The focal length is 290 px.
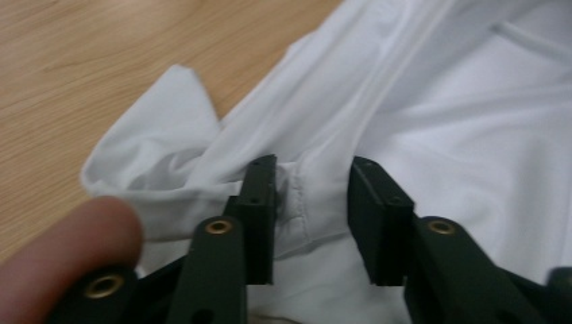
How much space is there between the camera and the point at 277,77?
122mm

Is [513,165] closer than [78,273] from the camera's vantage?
No

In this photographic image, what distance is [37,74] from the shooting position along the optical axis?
157mm

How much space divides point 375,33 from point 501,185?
0.273 ft

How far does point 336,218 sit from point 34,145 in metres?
0.143

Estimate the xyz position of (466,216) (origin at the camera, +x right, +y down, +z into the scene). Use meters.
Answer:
(0.059, 0.018, 0.095)

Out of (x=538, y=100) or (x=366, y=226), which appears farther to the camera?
(x=538, y=100)

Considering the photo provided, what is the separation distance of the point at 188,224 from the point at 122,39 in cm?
13.3

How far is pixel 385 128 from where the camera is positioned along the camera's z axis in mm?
117

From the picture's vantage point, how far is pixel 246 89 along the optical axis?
14.7 centimetres

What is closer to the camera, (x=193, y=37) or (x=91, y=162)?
(x=91, y=162)

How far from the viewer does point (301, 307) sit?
8.3cm

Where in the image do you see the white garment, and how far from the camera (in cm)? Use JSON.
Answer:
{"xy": [431, 107], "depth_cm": 12.2}

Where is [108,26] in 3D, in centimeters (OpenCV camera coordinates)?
(-10.6, -8.1, 17.4)

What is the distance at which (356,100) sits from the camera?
0.397 ft

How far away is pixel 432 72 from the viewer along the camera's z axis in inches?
5.31

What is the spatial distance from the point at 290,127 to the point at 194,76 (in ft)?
0.226

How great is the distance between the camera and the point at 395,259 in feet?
0.242
